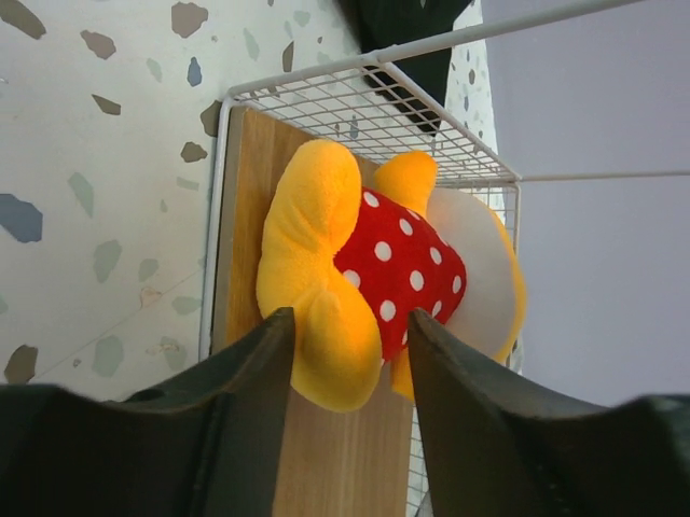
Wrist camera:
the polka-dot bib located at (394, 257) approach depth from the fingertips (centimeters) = 3
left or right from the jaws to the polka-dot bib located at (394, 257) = right
